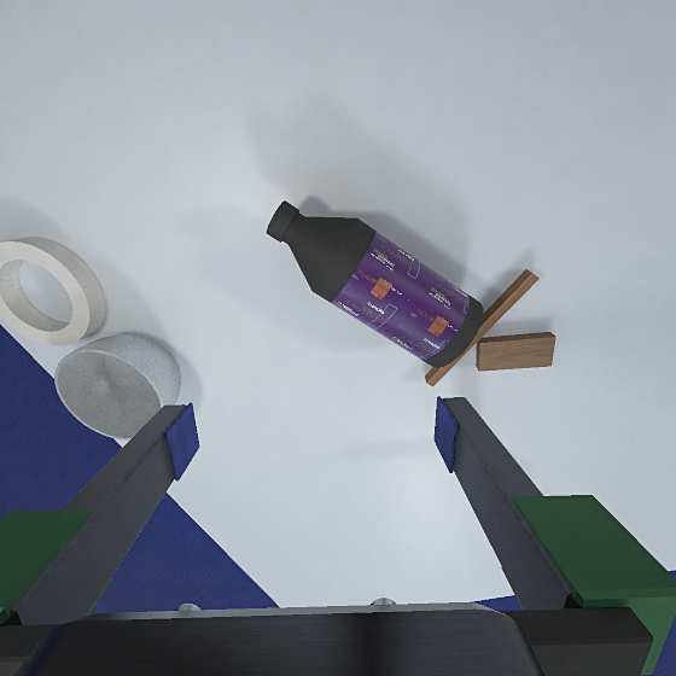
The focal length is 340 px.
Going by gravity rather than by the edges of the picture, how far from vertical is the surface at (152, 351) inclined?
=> 12 deg
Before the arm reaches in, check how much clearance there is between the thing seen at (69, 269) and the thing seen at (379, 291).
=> 202 millimetres
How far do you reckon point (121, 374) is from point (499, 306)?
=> 421 millimetres
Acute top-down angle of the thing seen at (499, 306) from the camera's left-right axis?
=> 57 deg
